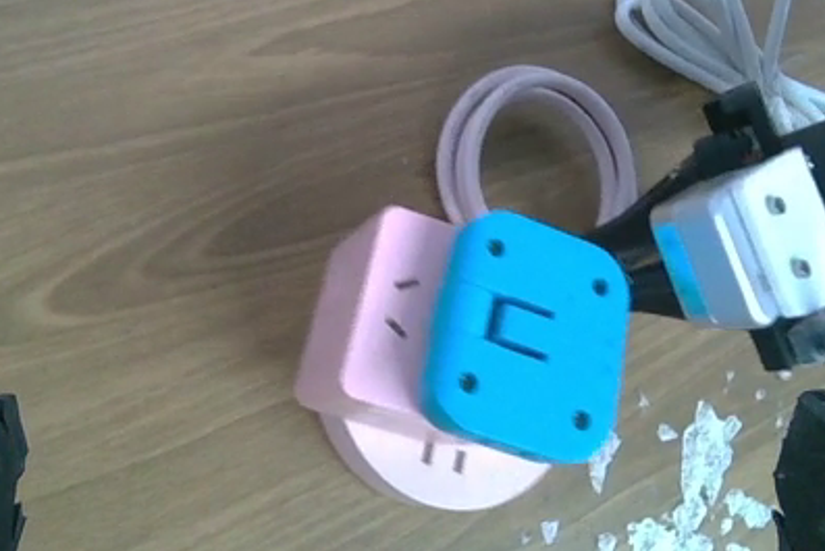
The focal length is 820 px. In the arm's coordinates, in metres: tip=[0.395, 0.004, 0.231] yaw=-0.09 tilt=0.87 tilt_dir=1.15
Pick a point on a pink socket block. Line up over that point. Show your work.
Pink socket block: pixel (362, 364)
Where the gripper would land: (175, 463)
Gap right in the picture ≈ 0.040 m
Gap up in the picture ≈ 0.026 m
Picture right, in the arm's axes = (cos(yaw), sin(yaw)) = (cos(-0.09), sin(-0.09)) = (0.996, -0.090)
Picture up, in the arm's axes = (-sin(yaw), cos(yaw)) = (0.090, 0.996)
Move = gap right × picture right + gap up × picture up = 0.040 × (0.996, -0.090) + 0.026 × (0.090, 0.996) = (0.042, 0.022) m
Target = tip + move = (0.395, 0.004) + (0.042, 0.022) = (0.437, 0.026) m
Length of the move = √(0.042² + 0.022²) = 0.047 m
Lined up before the move (within 0.02 m)? 0.047 ≥ 0.02, so no
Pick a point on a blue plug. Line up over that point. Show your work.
Blue plug: pixel (528, 335)
Where the gripper would land: (175, 463)
Gap right in the picture ≈ 0.082 m
Gap up in the picture ≈ 0.033 m
Picture right, in the arm's axes = (cos(yaw), sin(yaw)) = (cos(-0.09), sin(-0.09)) = (0.996, -0.090)
Picture up, in the arm's axes = (-sin(yaw), cos(yaw)) = (0.090, 0.996)
Move = gap right × picture right + gap up × picture up = 0.082 × (0.996, -0.090) + 0.033 × (0.090, 0.996) = (0.085, 0.025) m
Target = tip + move = (0.395, 0.004) + (0.085, 0.025) = (0.480, 0.029) m
Length of the move = √(0.085² + 0.025²) = 0.089 m
Lined up before the move (within 0.02 m)? 0.089 ≥ 0.02, so no
